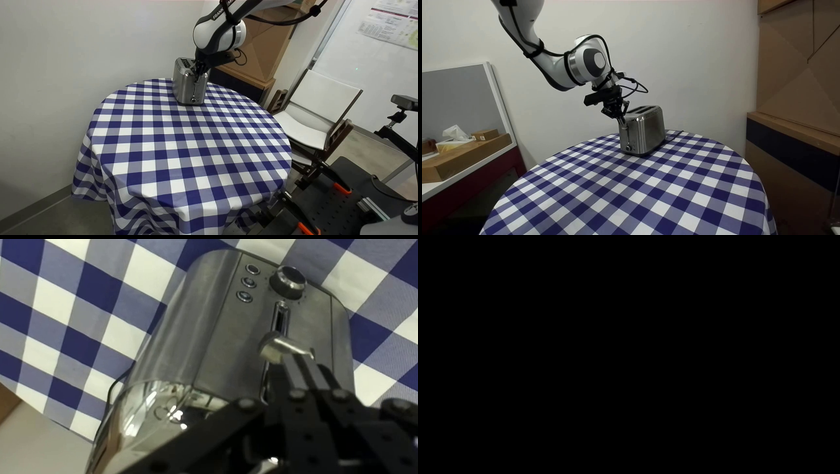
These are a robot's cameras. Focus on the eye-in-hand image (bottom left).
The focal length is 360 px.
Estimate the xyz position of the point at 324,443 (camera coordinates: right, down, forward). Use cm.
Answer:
(3.1, 2.3, 9.4)

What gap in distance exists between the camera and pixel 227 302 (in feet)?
0.777

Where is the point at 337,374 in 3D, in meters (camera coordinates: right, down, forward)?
(0.083, 0.011, 0.226)

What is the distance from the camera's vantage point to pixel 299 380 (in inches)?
5.57

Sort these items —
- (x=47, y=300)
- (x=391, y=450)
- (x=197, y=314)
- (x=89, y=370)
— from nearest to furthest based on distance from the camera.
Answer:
(x=391, y=450) → (x=197, y=314) → (x=47, y=300) → (x=89, y=370)

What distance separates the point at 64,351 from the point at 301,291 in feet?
0.960

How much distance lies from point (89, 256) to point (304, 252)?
0.654 feet

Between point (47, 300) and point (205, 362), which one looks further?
point (47, 300)

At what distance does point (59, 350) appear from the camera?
1.395ft

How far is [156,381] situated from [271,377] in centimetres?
6.6

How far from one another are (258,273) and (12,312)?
0.955 feet

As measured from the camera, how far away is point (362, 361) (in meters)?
0.339

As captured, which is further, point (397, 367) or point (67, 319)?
point (67, 319)

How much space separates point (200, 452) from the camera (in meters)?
0.098

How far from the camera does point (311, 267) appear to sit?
29.7 centimetres

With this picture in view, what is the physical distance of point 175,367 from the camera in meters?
0.198

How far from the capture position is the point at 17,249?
1.164ft

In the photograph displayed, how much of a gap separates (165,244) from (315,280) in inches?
5.37

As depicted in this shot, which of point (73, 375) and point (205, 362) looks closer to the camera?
point (205, 362)

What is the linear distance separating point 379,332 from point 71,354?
1.096 ft

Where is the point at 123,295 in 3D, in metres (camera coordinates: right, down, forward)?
(-0.085, -0.061, 0.359)

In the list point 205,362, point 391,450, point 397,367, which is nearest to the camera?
point 391,450

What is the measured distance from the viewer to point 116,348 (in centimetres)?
40.4
